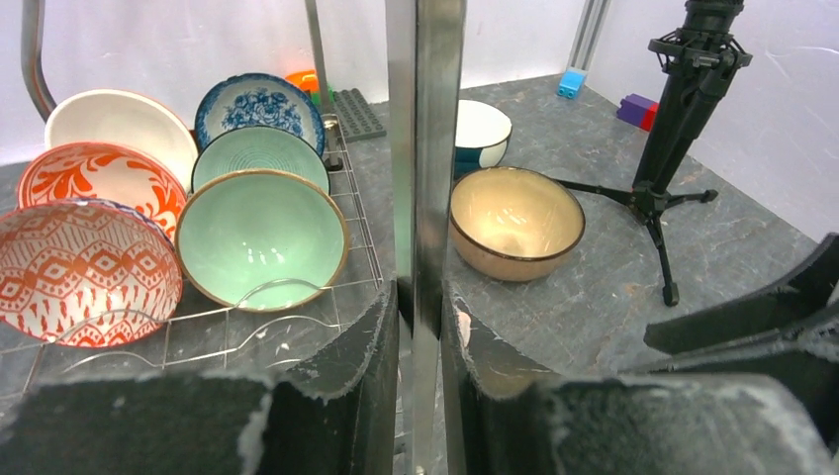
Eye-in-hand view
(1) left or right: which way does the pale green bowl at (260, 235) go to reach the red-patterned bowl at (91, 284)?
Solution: Left
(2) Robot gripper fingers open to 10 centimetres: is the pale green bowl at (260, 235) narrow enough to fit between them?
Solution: No
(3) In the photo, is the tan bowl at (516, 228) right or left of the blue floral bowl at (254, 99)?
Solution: Right
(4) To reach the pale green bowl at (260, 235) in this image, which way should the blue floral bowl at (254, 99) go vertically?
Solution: Down
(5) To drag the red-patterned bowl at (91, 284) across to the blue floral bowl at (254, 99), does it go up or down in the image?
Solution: Up
